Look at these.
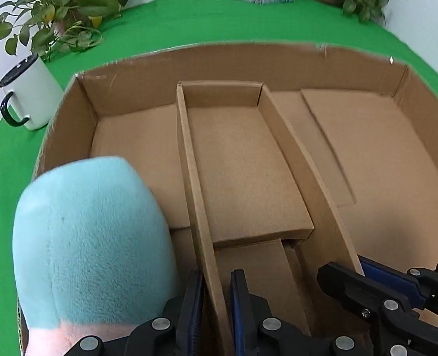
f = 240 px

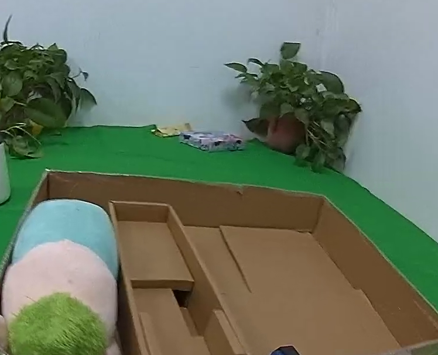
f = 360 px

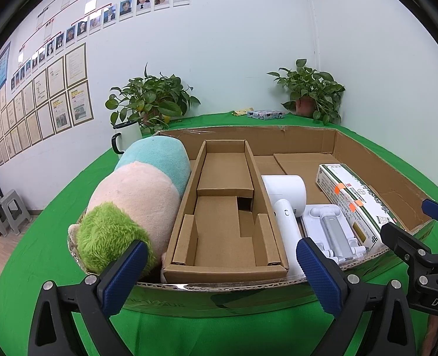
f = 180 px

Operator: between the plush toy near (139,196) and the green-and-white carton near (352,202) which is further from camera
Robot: The green-and-white carton.
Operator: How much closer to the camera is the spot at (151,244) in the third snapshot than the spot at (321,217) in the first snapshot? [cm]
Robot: 2.2cm.
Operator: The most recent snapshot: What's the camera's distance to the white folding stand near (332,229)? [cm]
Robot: Approx. 16.5cm.
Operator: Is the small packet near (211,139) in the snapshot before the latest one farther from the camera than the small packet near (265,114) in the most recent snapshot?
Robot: Yes.
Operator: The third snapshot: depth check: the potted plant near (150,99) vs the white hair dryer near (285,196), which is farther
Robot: The potted plant.
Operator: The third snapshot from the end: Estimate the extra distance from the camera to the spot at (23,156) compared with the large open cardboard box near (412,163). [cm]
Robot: Approx. 6.5cm.
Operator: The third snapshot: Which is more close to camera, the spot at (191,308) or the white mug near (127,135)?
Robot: The spot at (191,308).
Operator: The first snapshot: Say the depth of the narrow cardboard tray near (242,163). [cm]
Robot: Approx. 15.9cm.
